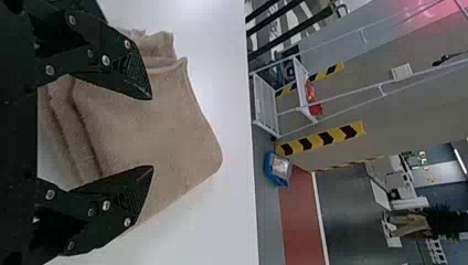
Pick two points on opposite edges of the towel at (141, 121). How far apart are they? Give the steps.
Physical span: about 18.7 cm
Edge pixels: (69, 172), (191, 87)
Span in the image = sqrt((191 - 69)^2 + (172 - 87)^2) = 149 px
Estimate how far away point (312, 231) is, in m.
2.50
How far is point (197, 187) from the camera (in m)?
0.35
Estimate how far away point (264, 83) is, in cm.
238.8
